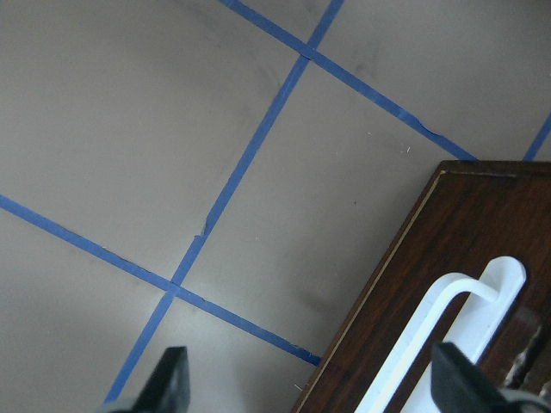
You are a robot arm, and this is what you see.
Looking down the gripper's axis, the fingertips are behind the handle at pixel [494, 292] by 60 mm.
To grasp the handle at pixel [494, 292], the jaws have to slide right.
